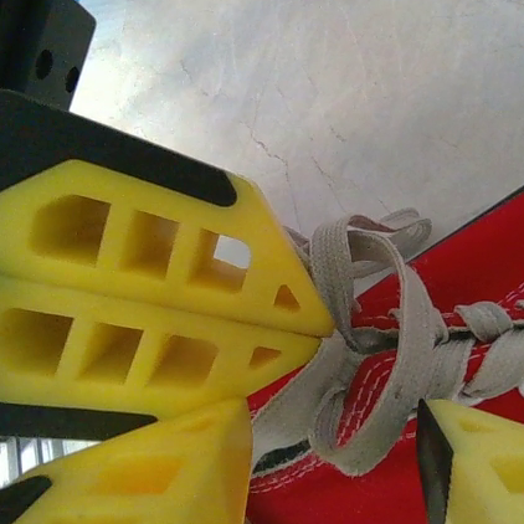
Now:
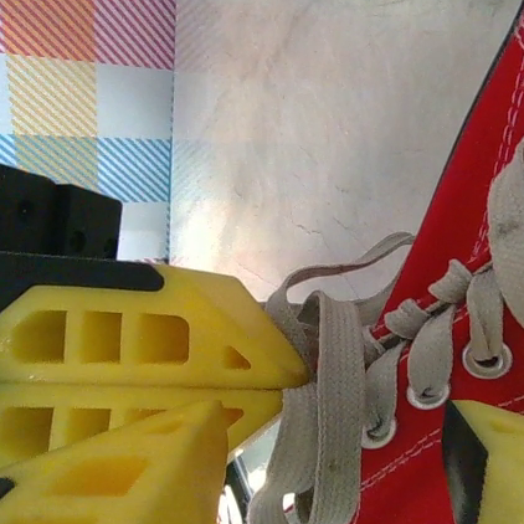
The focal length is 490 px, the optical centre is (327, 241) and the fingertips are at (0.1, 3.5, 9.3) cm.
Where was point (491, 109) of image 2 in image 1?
out of view
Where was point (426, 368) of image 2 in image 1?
[498, 375]
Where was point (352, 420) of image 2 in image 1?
[416, 394]
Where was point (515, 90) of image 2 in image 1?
out of view
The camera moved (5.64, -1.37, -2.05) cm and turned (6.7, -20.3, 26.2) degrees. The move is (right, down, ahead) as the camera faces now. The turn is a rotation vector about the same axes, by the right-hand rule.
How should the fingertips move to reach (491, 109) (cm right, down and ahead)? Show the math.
Same point in image 1: out of view, so can't triangulate
Depth by eye ~ 11.3 cm
Right of the camera = (x - centre x) * depth / focal length = (491 - 327) * 11.3 / 490 = 3.8 cm
Down from the camera = (y - centre y) * depth / focal length = (109 - 241) * 11.3 / 490 = -3.0 cm
Offset = (right, down, depth) - fingertips = (3.8, -3.0, 11.3) - (0.1, 3.5, 9.3) = (3.7, -6.5, 2.0) cm
Between the fingers? no
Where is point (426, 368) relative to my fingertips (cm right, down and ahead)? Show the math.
Same point in image 1: (498, 375)
Lens distortion: small
With the camera's turn undone = (498, 375) rotated by (-6.7, 20.3, -26.2) degrees = (812, 316)
Disparity in x = 812 - 426 = 386 px
Pixels from centre = 812 - 327 = 485 px
Depth = (focal length * move right - pixels from centre * move ahead) / disparity = (490 * 5.64 - 485 * (-2.05)) / 386 = (2763.6 - (-994.25)) / 386 = 3757.85 / 386 = 9.7 cm
Right of the camera = (x - centre x) * depth / focal length = (426 - 327) * 9.7 / 490 = 2.0 cm
Down from the camera = (y - centre y) * depth / focal length = (368 - 241) * 9.7 / 490 = 2.5 cm
Offset = (right, down, depth) - fingertips = (2.0, 2.5, 9.7) - (0.1, 3.5, 9.3) = (1.9, -1.0, 0.4) cm
Between the fingers? maybe
